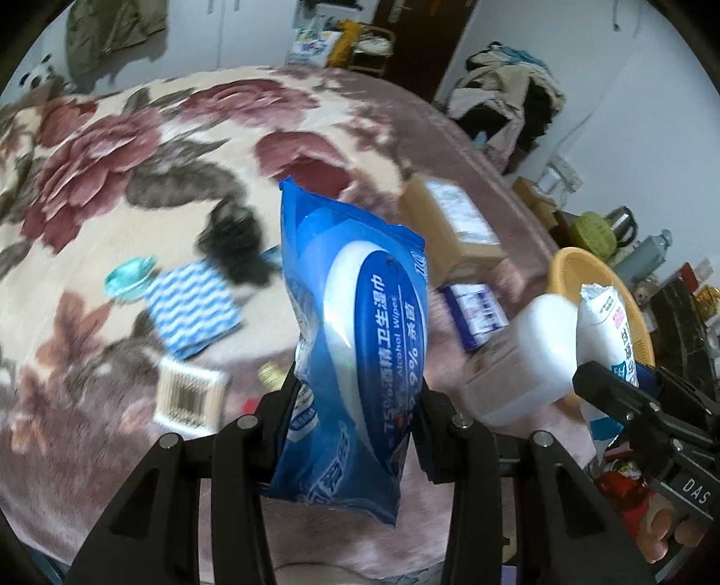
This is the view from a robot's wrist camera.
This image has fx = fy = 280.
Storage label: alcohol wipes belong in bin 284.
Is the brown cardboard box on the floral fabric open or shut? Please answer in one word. Shut
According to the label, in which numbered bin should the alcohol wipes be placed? The alcohol wipes should be placed in bin 284.
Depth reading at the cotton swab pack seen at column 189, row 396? 22.0cm
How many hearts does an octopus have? Three hearts
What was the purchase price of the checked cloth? The photograph cannot show this.
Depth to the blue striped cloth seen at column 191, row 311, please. 24.6cm
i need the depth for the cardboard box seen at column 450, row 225 34.1cm
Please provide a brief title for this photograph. Gripper Above a Floral Bedspread
